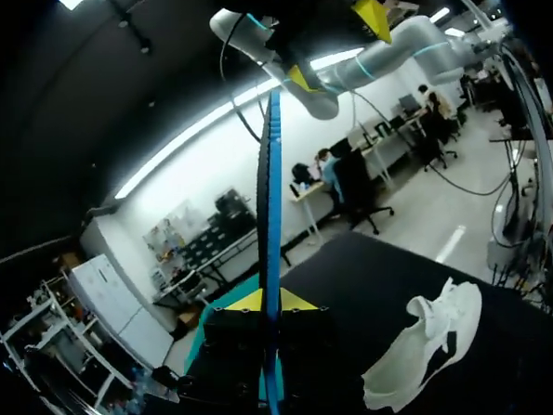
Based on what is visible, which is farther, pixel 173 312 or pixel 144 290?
pixel 173 312

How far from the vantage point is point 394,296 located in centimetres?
38.4

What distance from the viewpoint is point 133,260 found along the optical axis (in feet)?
9.146

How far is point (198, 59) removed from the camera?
211.1 centimetres

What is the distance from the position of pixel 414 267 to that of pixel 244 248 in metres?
2.995

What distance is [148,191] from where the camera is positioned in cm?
299.6

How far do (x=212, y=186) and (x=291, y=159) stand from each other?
53.68 inches

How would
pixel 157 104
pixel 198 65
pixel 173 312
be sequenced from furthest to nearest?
pixel 173 312 > pixel 157 104 > pixel 198 65

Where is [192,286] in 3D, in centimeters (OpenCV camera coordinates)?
(-106.2, 99.5, 218.7)

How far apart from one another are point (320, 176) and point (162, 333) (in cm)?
368.0

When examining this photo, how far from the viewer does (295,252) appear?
10.380ft

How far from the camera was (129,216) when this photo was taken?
299.5 centimetres

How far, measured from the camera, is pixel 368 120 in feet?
10.544

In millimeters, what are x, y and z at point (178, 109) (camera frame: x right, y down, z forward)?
(-1535, -1584, 2560)

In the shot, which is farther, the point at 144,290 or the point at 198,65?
the point at 144,290

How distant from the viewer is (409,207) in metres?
2.008

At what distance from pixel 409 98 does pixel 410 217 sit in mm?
3142
